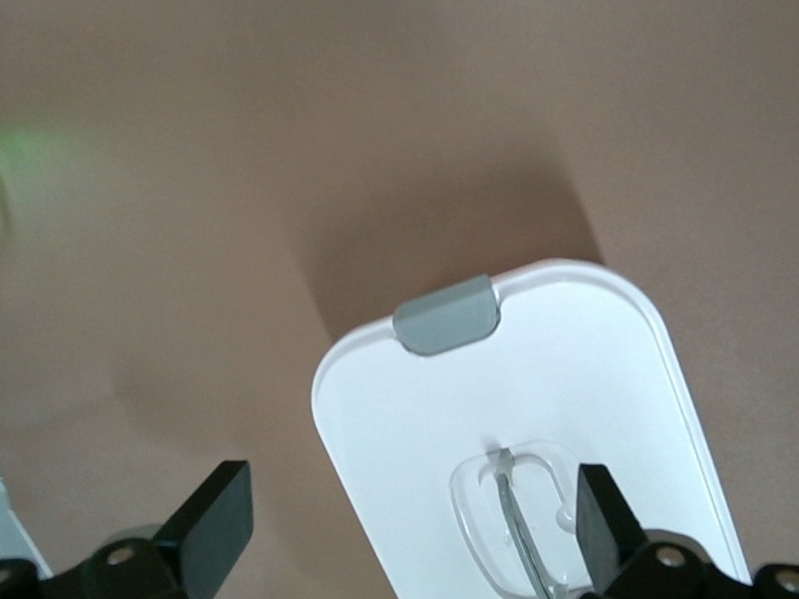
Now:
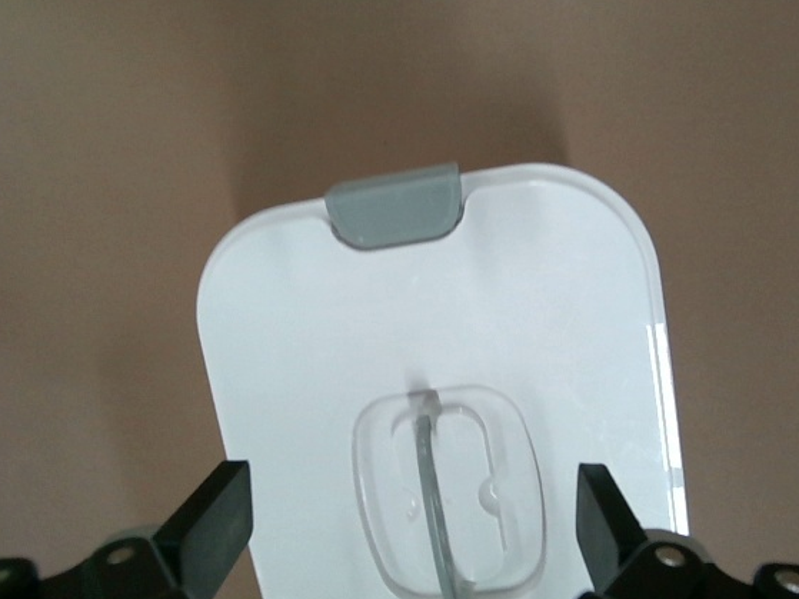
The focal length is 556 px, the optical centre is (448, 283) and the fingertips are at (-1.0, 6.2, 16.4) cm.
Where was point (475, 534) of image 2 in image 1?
[559, 548]
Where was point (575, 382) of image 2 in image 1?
[614, 427]
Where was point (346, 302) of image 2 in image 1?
[425, 395]
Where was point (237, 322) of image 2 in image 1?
[346, 421]
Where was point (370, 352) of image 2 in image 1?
[451, 428]
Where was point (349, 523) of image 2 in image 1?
[460, 553]
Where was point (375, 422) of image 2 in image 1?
[465, 478]
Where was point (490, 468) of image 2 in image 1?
[561, 498]
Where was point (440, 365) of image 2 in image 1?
[507, 429]
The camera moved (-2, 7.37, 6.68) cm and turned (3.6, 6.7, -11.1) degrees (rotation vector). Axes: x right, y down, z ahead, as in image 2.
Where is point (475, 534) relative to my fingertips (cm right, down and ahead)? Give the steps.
In image 1: (559, 548)
Lens distortion: small
Without the rotation = (559, 548) rotated by (-3.6, -6.7, 11.1) degrees = (438, 600)
Shift in y = 600 - 534 = 66 px
Pixels from centre = 600 - 283 = 317 px
Depth = (focal length · move down - pixels from centre · move ahead) / shift = (556 · 7.37 - 317 · 6.68) / 66 = (4097.72 - 2117.56) / 66 = 1980.16 / 66 = 30.0 cm
Right of the camera = (x - centre x) · depth / focal length = (475 - 448) · 30.0 / 556 = 1.5 cm
Down from the camera = (y - centre y) · depth / focal length = (534 - 283) · 30.0 / 556 = 13.5 cm
From the fingertips = (right, down, depth) - fingertips = (1.5, 13.5, 30.0) - (-1.0, 6.2, 16.4) = (2.5, 7.3, 13.6) cm
Between the fingers? no
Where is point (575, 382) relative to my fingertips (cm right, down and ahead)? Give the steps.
In image 1: (614, 427)
Lens distortion: small
Without the rotation = (614, 427) rotated by (-3.6, -6.7, 11.1) degrees = (515, 484)
Shift in y = 484 - 382 = 102 px
Pixels from centre = 484 - 283 = 201 px
Depth = (focal length · move down - pixels from centre · move ahead) / shift = (556 · 7.37 - 201 · 6.68) / 102 = (4097.72 - 1342.68) / 102 = 2755.04 / 102 = 27.0 cm
Right of the camera = (x - centre x) · depth / focal length = (575 - 448) · 27.0 / 556 = 6.2 cm
Down from the camera = (y - centre y) · depth / focal length = (382 - 283) · 27.0 / 556 = 4.8 cm
From the fingertips = (right, down, depth) - fingertips = (6.2, 4.8, 27.0) - (-1.0, 6.2, 16.4) = (7.2, -1.4, 10.6) cm
Between the fingers? no
